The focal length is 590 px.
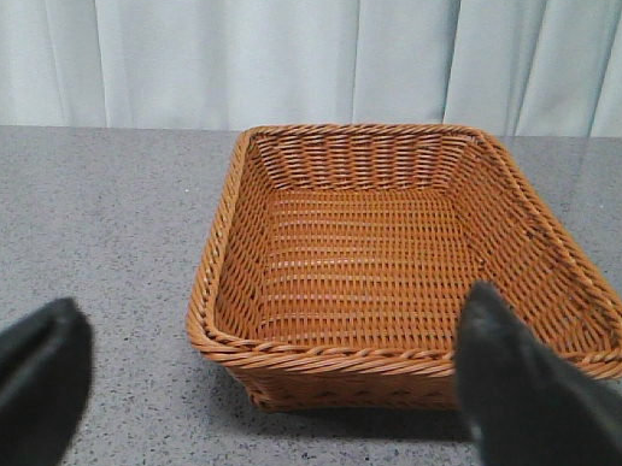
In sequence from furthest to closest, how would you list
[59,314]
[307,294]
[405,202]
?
1. [405,202]
2. [307,294]
3. [59,314]

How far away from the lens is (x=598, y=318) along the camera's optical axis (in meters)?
0.343

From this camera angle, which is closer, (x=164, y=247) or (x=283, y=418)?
(x=283, y=418)

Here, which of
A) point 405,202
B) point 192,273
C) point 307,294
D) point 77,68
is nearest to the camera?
point 307,294

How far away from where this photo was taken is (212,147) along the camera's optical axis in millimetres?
709

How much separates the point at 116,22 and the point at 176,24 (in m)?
0.070

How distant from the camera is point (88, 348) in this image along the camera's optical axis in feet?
0.328

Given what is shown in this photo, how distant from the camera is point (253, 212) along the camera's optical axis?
19.47 inches

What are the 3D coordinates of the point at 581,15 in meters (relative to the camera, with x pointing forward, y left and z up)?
(0.699, -0.315, 0.254)

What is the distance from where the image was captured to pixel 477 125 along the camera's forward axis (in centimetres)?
76.1

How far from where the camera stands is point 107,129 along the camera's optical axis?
2.477ft

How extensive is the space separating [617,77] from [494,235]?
39.4 centimetres

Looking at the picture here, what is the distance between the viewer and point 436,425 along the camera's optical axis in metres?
0.345

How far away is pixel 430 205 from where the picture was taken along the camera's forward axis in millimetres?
565

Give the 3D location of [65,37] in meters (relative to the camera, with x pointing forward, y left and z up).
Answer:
(0.692, 0.292, 0.233)

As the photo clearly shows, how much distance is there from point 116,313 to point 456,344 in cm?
35.8

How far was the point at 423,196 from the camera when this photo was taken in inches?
22.84

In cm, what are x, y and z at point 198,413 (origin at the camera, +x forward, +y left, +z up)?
(34.7, 6.6, -10.5)

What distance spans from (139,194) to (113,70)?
0.211m

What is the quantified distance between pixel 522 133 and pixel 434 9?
202 millimetres

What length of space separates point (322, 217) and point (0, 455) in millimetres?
470

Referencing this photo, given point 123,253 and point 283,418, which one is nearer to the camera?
point 283,418
